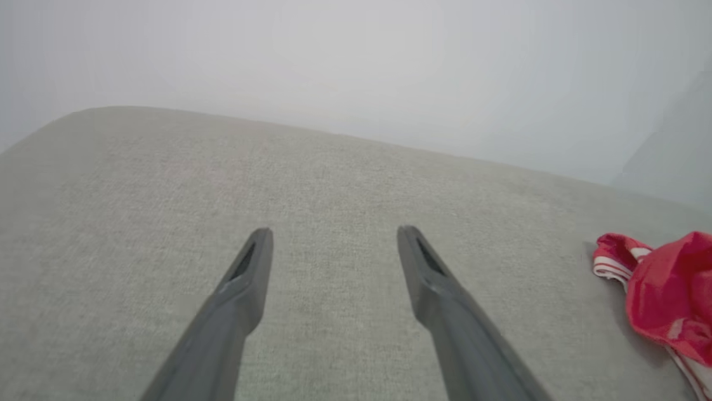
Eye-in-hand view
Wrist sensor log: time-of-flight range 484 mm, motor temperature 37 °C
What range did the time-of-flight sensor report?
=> 484 mm
Guess how far the pale wall near 338,46 is from the lens. Roughly is fine.
=> I'd say 50 cm.
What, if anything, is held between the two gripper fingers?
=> Nothing
Give me the range from the camera to the surface at 294,19. Roughly is fine.
=> The camera is 47 cm from the surface at 294,19.
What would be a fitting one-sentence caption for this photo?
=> An open gripper hovers over a plain grey surface with a crumpled red and white cloth off to the right.
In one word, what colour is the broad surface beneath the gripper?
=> Grey
